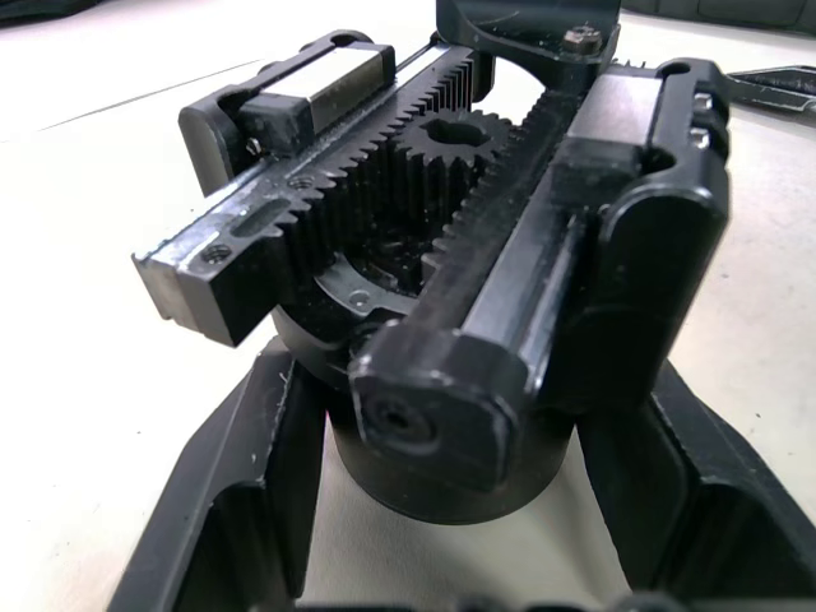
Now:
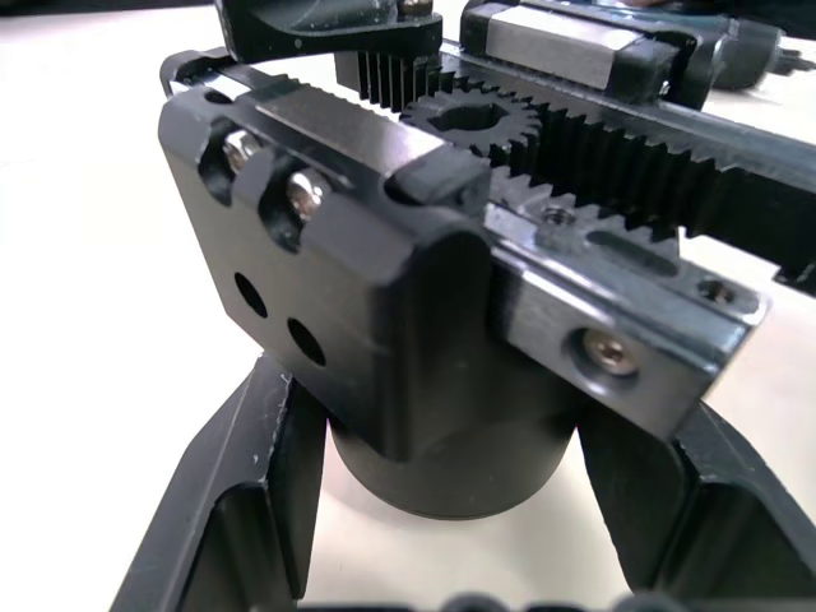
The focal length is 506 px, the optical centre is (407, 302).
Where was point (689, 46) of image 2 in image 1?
moved
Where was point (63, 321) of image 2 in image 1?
[156, 192]
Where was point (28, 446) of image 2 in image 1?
[118, 271]
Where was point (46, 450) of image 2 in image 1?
[130, 275]
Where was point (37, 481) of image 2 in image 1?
[121, 293]
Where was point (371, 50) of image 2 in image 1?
moved
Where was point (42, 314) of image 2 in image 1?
[141, 186]
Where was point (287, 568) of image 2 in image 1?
on the gripper
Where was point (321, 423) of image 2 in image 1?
on the gripper
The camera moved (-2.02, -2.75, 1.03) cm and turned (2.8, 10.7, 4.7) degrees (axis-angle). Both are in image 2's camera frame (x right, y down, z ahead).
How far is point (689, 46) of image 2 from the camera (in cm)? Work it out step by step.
In image 1: it moved, so can't triangulate
Depth by eye ~ 6.1 cm
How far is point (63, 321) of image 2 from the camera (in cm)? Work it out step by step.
In image 1: (156, 192)
Lens distortion: small
With the camera's turn undone = (156, 192) rotated by (-2.8, -10.7, -4.7) degrees = (19, 233)
Parallax in y = 233 - 321 = -88 px
Pixels from centre = 233 - 302 = -69 px
Depth = (focal length * move down - pixels from centre * move ahead) / parallax = (506 * (-2.75) - (-69) * 1.03) / (-88) = (-1391.5 - (-71.07)) / (-88) = -1320.43 / (-88) = 15.0 cm
